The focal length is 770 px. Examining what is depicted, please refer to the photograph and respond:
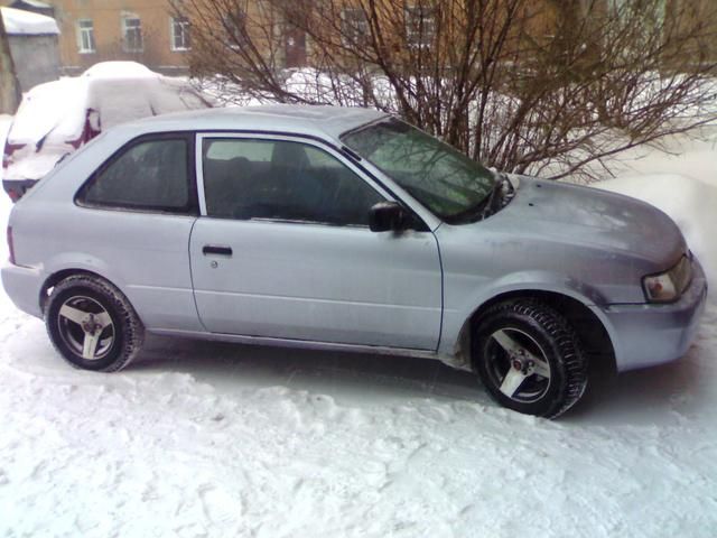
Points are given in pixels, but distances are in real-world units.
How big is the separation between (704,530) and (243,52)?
625cm

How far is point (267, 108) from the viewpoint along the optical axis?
5.10m

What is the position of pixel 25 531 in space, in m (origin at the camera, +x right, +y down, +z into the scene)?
(-1.45, 1.14, 3.33)

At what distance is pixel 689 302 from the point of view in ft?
13.0

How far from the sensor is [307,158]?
4359 millimetres

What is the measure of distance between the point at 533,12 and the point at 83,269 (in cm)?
452

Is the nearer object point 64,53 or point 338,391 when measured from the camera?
point 338,391

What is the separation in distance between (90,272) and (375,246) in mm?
1883

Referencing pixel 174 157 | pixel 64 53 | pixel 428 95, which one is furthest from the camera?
pixel 64 53

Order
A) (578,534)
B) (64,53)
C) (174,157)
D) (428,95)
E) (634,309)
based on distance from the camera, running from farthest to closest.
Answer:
1. (64,53)
2. (428,95)
3. (174,157)
4. (634,309)
5. (578,534)

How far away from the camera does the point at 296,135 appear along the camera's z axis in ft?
14.5

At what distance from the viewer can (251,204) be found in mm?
4406

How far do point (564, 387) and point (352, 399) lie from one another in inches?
46.9

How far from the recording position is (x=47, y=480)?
12.1 feet

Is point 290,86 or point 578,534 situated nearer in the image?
point 578,534

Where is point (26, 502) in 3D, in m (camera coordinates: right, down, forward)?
(-1.53, 1.07, 3.53)

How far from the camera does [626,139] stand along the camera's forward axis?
7715 mm

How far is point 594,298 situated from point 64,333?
3244 mm

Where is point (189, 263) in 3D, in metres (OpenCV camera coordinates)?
(-0.98, -0.03, 4.47)

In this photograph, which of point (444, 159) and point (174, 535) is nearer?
point (174, 535)

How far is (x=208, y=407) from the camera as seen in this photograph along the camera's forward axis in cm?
437

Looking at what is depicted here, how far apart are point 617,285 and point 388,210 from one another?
122cm

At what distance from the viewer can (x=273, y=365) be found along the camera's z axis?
493 centimetres
